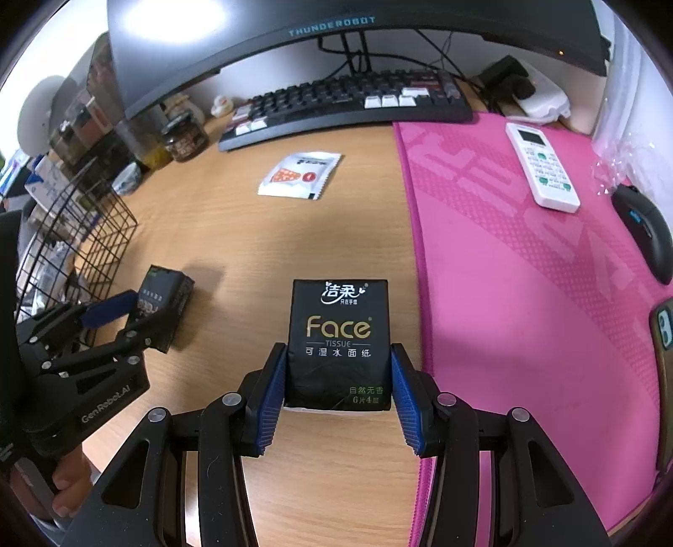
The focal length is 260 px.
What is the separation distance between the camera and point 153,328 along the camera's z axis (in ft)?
0.458

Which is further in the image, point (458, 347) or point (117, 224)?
point (117, 224)

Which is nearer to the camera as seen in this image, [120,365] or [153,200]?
[120,365]

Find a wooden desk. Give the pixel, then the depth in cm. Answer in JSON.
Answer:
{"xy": [336, 235], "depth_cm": 18.7}

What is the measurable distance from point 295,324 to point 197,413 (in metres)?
0.060

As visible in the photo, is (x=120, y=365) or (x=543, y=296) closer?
(x=120, y=365)

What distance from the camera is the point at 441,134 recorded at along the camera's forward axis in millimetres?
216

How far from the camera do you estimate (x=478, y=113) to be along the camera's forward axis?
222mm

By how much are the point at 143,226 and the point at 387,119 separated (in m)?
0.325

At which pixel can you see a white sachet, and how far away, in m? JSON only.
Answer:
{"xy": [301, 174], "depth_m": 0.221}

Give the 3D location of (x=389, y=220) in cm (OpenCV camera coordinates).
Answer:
(3.9, -4.6, 18.3)

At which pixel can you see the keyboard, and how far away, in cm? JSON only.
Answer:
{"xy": [349, 105], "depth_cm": 23.8}

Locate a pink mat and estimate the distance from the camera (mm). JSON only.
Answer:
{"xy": [525, 274], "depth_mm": 138}

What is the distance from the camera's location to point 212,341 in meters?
0.168

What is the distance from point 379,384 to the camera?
103 millimetres

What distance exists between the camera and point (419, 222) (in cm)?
17.5

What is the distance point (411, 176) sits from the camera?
0.198 meters

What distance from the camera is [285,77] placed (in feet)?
1.092

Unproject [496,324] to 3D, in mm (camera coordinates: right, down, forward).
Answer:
(95, 24, 130)

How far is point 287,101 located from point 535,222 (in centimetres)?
30.9

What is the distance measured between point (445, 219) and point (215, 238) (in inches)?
7.56
